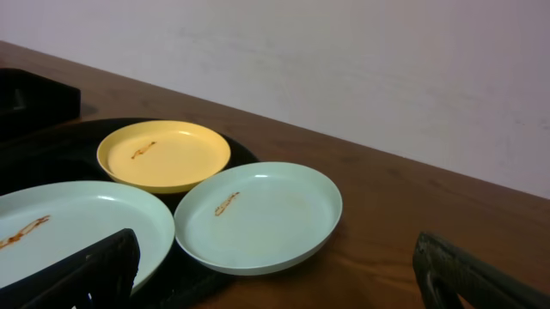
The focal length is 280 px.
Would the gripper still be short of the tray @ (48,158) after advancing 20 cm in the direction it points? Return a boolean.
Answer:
true
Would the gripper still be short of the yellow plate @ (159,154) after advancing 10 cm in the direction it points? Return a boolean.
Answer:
true
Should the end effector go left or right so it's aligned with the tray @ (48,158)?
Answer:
The tray @ (48,158) lies to the gripper's left.
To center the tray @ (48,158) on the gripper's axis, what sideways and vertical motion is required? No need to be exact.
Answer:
In the gripper's own frame, pointing the fingers straight at the tray @ (48,158) calls for a shift of 12 in to the left and 4 in down.
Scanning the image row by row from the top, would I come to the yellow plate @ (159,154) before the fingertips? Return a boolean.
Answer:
True.
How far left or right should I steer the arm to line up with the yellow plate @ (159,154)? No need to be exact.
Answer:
To line the gripper up with the yellow plate @ (159,154), it needs to move 7 in to the left.
